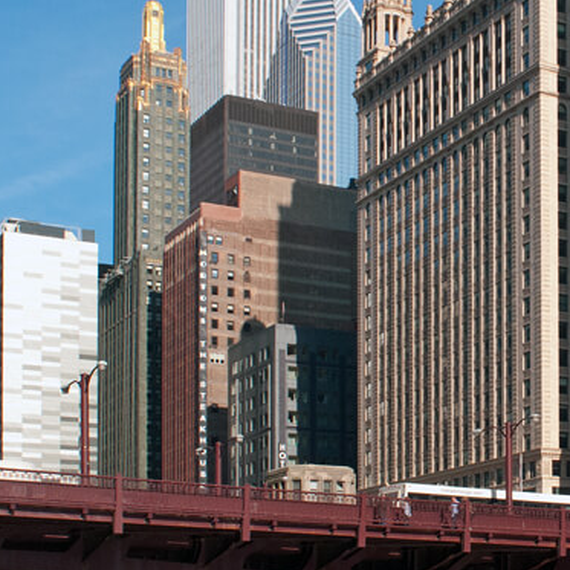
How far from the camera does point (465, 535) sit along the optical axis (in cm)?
7781

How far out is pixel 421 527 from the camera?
77.3 meters

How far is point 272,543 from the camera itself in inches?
3044

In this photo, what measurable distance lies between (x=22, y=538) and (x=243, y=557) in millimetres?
11032

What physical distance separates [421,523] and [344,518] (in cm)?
421

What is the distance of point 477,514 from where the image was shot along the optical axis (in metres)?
79.4

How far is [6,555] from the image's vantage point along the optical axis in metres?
72.7

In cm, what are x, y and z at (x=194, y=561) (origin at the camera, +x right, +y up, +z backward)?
(-442, -1355, -7926)

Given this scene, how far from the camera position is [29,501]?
68741 mm

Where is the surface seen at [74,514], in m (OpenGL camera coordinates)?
(-9.10, -9.89, -69.81)

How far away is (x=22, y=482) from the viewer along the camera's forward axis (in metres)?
69.7

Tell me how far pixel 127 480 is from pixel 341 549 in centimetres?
1187

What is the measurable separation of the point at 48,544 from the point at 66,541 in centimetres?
242

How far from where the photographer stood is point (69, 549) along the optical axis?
74.8 metres

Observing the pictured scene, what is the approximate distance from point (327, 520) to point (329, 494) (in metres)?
4.30

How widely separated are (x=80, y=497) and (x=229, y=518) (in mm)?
7225

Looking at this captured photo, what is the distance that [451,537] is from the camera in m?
78.4

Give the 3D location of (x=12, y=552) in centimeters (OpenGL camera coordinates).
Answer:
(-1227, -1207, -7301)
